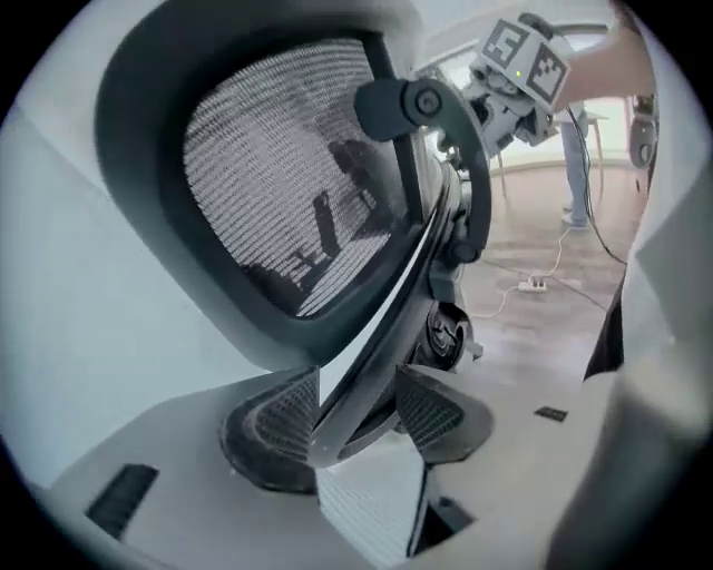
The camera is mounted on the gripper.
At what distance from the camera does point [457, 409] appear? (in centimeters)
5.9
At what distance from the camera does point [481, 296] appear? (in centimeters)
95.0
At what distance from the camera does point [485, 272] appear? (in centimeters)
103.1
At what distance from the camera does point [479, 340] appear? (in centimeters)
80.9
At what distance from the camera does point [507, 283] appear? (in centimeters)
88.9
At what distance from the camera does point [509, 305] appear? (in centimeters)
80.7
